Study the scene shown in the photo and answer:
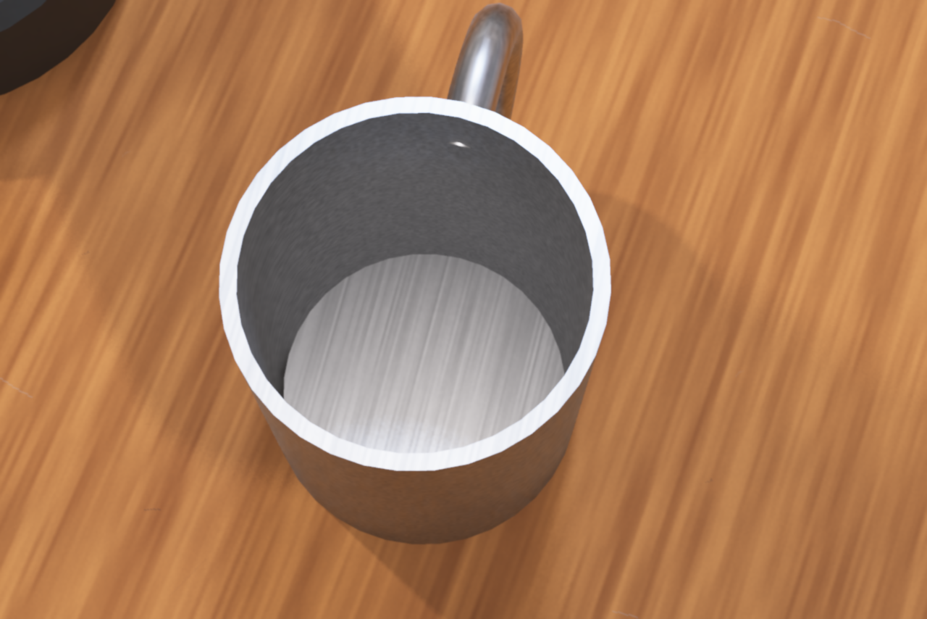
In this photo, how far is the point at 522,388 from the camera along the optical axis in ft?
1.23

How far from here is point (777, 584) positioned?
0.37 meters

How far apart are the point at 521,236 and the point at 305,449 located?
7.5 centimetres

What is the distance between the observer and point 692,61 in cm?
40.2

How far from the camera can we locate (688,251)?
38.8cm

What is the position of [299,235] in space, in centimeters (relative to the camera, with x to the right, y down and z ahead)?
(-3.3, -1.5, 33.5)

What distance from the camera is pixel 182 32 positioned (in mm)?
404

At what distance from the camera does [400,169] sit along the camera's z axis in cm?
33.1

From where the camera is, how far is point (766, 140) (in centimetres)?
39.6

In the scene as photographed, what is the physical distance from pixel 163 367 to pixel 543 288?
0.296ft

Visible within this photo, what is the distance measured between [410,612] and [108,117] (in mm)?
139

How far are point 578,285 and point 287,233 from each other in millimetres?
58

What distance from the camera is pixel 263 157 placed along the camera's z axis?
0.40 m

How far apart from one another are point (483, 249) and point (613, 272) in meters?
0.04

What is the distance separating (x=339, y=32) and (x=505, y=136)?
0.372ft

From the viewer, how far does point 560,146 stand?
0.40 m

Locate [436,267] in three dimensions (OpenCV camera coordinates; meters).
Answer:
(-0.006, -0.010, 0.383)

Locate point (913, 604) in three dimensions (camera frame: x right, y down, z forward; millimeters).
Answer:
(99, 65, 365)
